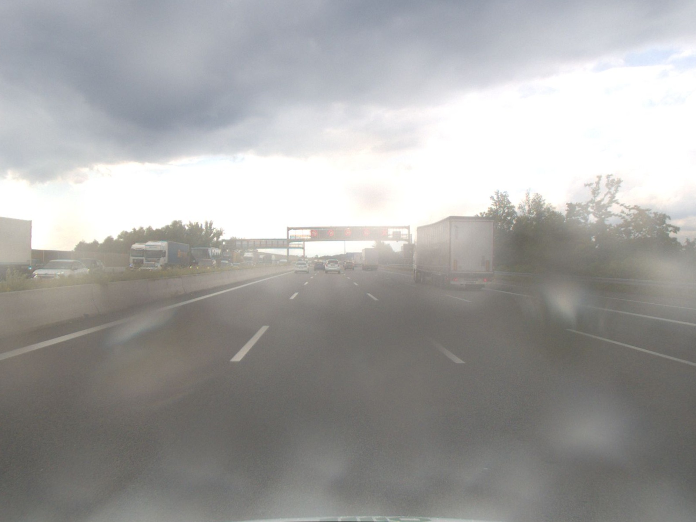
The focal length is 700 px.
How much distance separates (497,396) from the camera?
8.27 m

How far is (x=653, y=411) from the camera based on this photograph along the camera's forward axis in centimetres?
743

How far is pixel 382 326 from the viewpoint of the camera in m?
17.3

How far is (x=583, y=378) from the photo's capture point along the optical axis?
9.67 metres

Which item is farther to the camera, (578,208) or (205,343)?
(578,208)

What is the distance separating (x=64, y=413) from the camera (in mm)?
7107

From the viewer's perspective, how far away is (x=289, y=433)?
6361 millimetres

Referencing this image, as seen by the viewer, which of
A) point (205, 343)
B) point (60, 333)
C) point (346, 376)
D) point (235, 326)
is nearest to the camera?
point (346, 376)

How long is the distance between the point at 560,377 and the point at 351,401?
3.46 metres

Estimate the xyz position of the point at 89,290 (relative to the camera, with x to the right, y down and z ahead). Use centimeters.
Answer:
(-693, 75, 1871)

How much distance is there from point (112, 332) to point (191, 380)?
6.63 m

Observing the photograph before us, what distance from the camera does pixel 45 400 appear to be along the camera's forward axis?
7.70 m

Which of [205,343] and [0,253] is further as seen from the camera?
[0,253]

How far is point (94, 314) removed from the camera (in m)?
18.5

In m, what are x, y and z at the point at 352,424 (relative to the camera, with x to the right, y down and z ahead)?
(0.04, 1.47, 6.62)

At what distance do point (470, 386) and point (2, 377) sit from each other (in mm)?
6119

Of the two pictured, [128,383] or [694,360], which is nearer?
[128,383]

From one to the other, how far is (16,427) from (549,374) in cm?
685

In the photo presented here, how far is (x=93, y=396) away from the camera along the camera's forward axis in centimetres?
791

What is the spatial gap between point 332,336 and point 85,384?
21.9 ft

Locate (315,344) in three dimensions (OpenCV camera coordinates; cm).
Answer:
(-62, 148, 1308)

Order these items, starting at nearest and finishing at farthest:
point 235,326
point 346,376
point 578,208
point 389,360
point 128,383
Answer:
point 128,383, point 346,376, point 389,360, point 235,326, point 578,208

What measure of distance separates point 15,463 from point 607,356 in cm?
948
